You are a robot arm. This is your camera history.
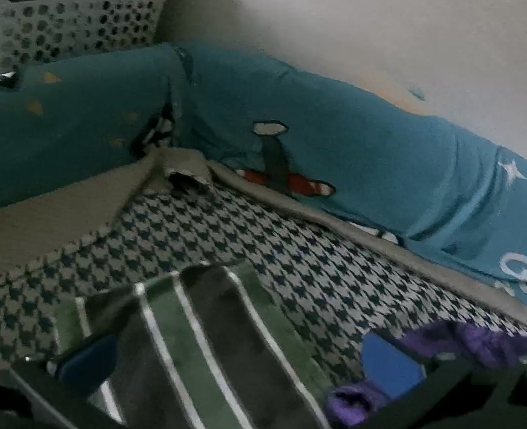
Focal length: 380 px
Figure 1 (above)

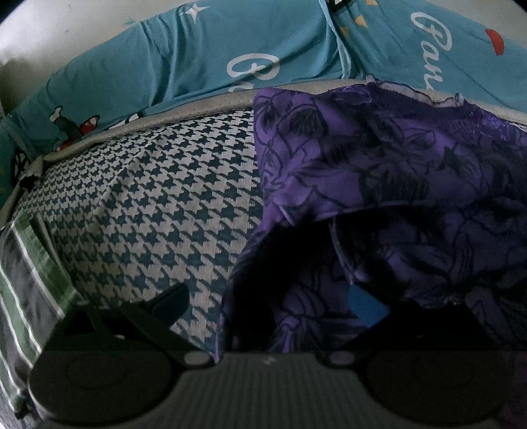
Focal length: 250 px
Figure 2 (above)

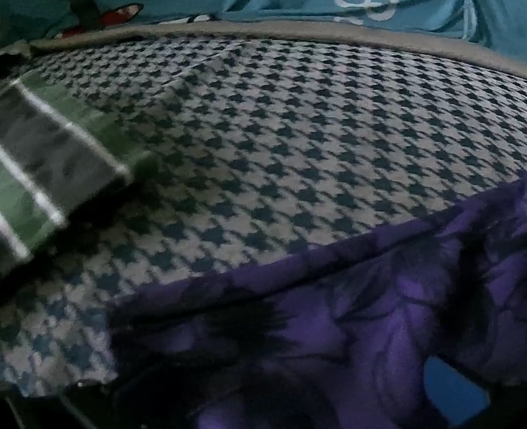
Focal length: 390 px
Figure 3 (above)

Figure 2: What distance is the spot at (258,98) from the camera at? I'd estimate 21.4 centimeters.
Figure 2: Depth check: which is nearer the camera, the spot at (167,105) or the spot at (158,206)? Should be the spot at (158,206).
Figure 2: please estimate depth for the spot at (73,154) Estimated at 32.8 centimeters.
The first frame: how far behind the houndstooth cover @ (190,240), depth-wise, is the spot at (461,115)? By about 8.5 centimeters.
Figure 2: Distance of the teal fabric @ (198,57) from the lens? Close to 28.4 centimeters.
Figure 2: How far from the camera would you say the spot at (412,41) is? Depth: 24.0 centimeters.
